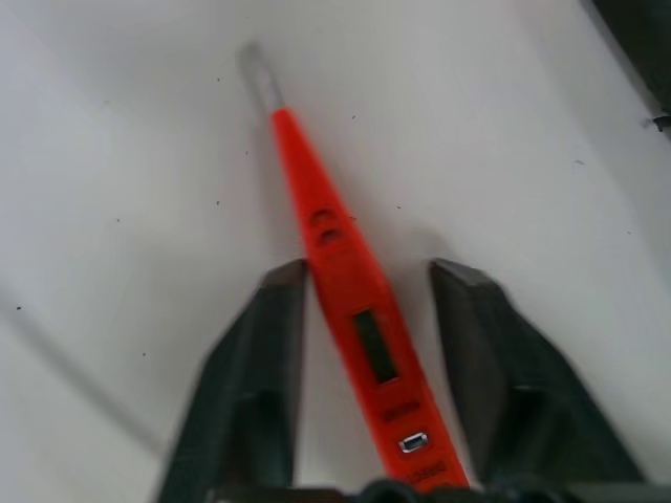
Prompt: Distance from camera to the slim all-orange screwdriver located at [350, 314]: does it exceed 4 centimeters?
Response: yep

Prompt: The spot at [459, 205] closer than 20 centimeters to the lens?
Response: yep

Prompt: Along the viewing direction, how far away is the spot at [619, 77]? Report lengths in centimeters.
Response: 10.1 centimeters

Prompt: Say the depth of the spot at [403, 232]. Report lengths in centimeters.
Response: 10.3 centimeters

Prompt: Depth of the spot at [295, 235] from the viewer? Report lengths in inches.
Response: 4.0 inches

